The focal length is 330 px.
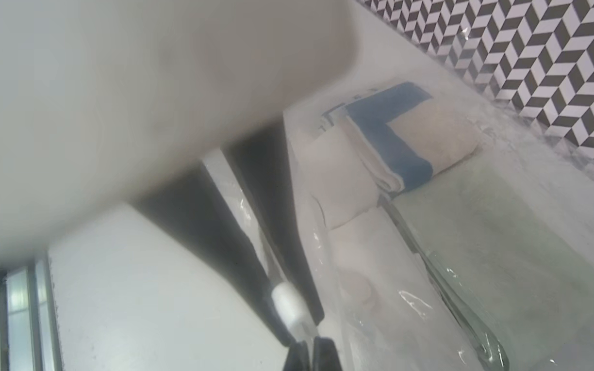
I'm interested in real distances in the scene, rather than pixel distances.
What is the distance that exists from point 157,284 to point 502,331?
376mm

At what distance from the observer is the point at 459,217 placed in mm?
448

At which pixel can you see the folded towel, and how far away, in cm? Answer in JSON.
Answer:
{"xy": [437, 137], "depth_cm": 53.4}

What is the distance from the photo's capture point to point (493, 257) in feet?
1.381

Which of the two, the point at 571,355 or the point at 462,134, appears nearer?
the point at 571,355

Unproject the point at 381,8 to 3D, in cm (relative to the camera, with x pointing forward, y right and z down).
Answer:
(70.7, 18.6, -36.5)

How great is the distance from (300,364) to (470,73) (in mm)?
645

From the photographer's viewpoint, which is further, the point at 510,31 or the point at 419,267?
the point at 510,31

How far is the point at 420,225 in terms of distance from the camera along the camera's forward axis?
43.3cm

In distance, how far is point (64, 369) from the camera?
317mm

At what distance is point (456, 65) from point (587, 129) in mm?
217

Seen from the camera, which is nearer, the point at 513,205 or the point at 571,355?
the point at 571,355

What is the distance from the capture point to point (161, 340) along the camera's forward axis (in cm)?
33.8

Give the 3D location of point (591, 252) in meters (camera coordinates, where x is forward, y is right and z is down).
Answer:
(0.446, 0.373, 0.077)

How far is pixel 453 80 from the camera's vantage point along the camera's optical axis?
626mm

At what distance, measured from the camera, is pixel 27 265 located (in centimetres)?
36.7

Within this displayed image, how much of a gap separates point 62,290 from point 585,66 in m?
0.706

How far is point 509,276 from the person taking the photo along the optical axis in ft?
1.342
